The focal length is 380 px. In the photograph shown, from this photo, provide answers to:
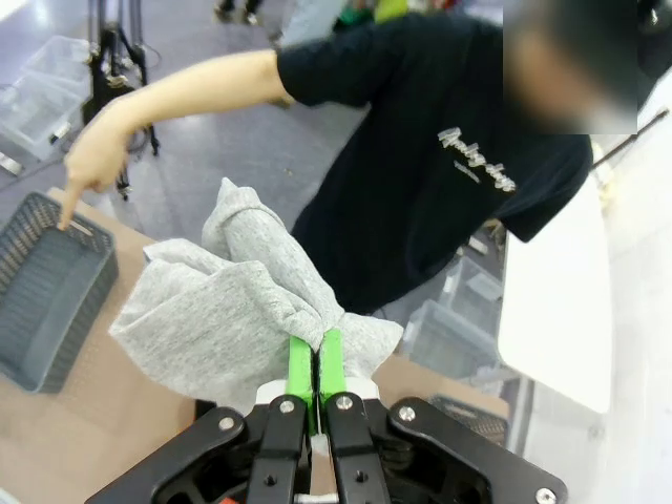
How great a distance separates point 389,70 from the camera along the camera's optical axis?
496 millimetres

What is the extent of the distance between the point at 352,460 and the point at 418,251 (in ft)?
2.077

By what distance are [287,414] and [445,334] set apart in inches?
76.19

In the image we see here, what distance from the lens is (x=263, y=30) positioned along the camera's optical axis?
2.387 m

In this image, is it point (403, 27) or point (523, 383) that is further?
point (523, 383)

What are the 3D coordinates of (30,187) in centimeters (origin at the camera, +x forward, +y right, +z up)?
(140.7, -147.7, 36.7)

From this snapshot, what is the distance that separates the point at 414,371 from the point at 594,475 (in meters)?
1.340

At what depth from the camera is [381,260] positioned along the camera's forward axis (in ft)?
2.435

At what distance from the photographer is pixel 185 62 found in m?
2.026

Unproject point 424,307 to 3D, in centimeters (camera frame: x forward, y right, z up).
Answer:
(180.4, 43.4, -21.4)

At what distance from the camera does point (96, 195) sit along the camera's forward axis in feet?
5.021

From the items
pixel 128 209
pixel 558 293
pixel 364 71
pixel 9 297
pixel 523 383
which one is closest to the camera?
pixel 364 71

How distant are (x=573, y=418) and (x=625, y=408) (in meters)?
0.321

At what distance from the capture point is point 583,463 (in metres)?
1.361

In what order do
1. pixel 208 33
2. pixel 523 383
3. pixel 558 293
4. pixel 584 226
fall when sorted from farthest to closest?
1. pixel 208 33
2. pixel 523 383
3. pixel 584 226
4. pixel 558 293

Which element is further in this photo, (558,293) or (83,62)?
(83,62)

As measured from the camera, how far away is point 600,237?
54.62 inches

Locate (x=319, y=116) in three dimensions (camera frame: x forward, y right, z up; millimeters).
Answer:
(2227, -93, 901)

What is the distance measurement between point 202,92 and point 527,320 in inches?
39.48

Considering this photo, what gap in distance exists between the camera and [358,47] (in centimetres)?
47.4

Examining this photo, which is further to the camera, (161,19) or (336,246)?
(161,19)

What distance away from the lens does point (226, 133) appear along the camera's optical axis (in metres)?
1.925

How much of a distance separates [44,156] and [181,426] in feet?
5.572
